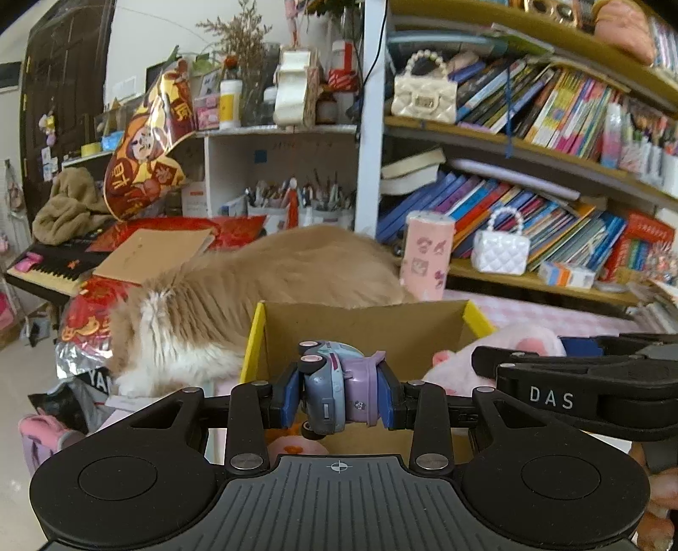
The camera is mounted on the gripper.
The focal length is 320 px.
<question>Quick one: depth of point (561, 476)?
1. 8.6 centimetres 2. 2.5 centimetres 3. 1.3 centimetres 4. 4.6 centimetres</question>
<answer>4</answer>
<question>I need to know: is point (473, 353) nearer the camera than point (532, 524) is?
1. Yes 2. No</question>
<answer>2</answer>
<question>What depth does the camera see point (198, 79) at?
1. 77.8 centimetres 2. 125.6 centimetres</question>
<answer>1</answer>
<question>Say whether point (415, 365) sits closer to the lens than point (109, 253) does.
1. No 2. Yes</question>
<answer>2</answer>
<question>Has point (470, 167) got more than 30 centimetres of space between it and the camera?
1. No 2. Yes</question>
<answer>2</answer>
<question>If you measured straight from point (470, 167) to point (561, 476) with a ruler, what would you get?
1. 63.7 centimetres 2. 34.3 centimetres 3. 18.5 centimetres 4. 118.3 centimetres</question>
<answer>1</answer>
